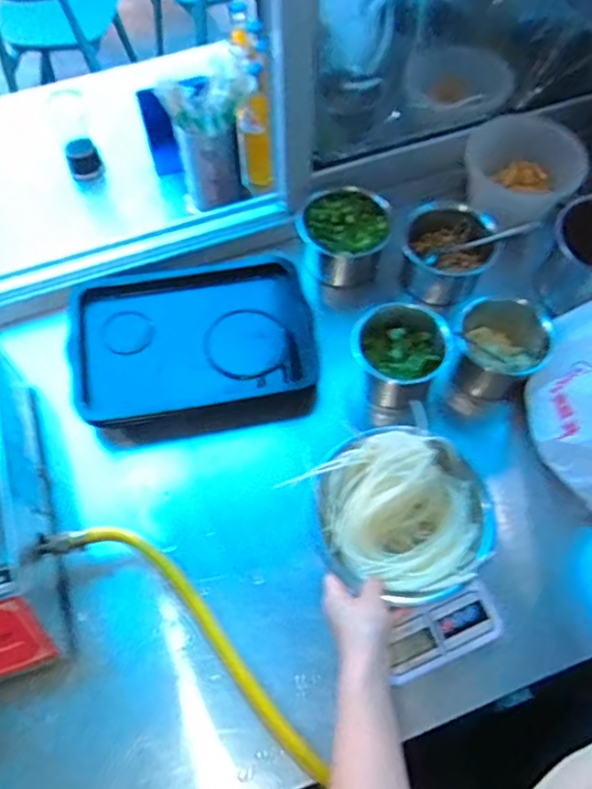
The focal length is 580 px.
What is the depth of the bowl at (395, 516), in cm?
59.5
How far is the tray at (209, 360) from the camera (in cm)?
79.1
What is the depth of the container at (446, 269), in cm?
81.8
